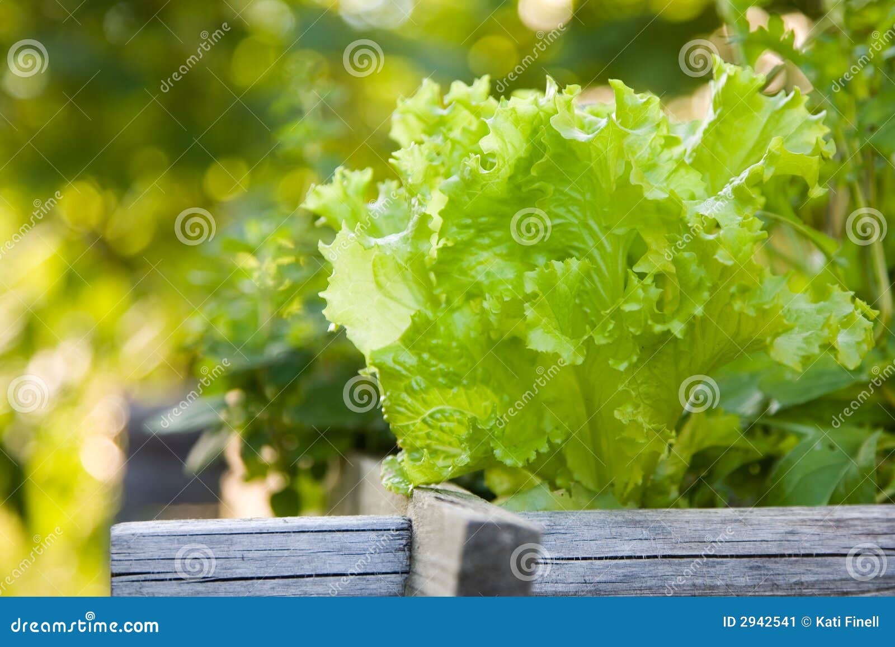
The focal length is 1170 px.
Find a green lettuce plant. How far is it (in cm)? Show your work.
Pixel: (574, 280)
Endpoints: (350, 334), (820, 190)
Apparent span = sqrt((820 - 350)^2 + (334 - 190)^2) = 492 px
Real span ≈ 24.8 cm
Distance = focal length * real span / apparent span = 1170 * 24.8 / 492 = 59.0 cm
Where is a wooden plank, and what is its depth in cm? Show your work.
Pixel: (262, 557)
Endpoints: (111, 557), (409, 554)
Apparent span = sqrt((409 - 111)^2 + (557 - 554)^2) = 298 px
Real span ≈ 14.1 cm
Distance = focal length * real span / apparent span = 1170 * 14.1 / 298 = 55.4 cm
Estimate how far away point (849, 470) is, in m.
0.690
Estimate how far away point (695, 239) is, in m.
0.565
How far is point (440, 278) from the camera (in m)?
0.591
